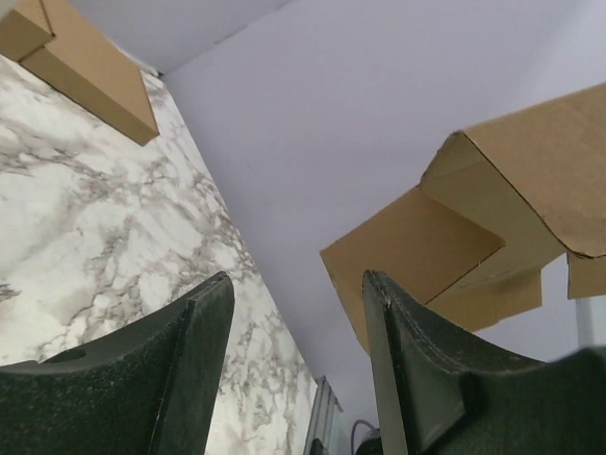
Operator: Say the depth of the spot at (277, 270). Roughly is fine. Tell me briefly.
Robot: Depth: 0.89m.
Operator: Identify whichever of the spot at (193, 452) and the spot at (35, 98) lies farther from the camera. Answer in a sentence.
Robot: I think the spot at (35, 98).
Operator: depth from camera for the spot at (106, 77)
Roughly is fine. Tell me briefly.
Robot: 0.53m or so.
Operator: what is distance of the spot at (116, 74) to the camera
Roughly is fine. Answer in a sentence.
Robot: The camera is 0.56m from the spot at (116, 74).
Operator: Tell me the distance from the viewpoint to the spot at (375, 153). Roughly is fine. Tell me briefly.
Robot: 0.84m or so.
